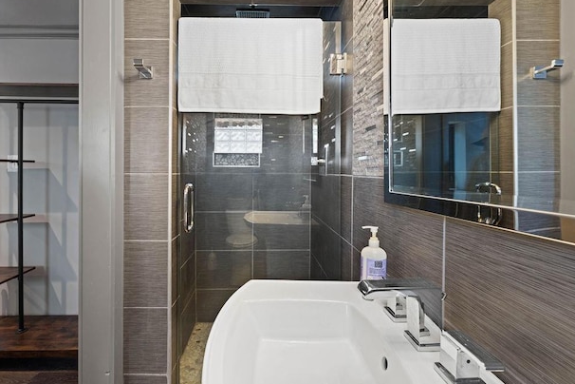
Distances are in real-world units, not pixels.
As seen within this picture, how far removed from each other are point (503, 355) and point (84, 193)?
1436 millimetres

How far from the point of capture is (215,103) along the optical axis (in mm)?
1499

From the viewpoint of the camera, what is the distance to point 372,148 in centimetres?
112

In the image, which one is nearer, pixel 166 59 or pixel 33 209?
pixel 166 59

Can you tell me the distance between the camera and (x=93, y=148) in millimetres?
1308

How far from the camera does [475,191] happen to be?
0.56 meters

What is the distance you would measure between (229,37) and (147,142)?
0.60 metres

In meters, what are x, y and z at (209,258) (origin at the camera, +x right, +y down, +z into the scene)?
(-0.41, 0.34, 1.67)

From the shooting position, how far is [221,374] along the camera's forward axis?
20.3 inches

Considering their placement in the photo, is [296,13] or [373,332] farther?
[296,13]

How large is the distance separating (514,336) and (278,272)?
1.32m

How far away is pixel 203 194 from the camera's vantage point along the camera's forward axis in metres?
1.64

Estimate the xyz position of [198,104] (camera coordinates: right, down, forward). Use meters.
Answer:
(-0.41, -0.41, 1.49)

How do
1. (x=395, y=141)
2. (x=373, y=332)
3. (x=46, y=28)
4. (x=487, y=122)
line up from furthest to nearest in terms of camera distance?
(x=46, y=28) → (x=395, y=141) → (x=373, y=332) → (x=487, y=122)

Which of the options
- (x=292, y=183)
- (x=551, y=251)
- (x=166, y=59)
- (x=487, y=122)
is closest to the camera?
(x=551, y=251)

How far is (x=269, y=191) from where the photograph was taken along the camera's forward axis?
169 centimetres

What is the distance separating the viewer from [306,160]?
1685 millimetres

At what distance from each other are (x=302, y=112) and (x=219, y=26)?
54 centimetres

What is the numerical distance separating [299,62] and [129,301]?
133 cm

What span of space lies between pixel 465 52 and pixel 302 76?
3.31 ft

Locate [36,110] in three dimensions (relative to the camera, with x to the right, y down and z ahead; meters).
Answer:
(-1.89, -0.61, 2.42)

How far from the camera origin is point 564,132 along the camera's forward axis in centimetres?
39

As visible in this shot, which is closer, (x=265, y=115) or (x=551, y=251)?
(x=551, y=251)
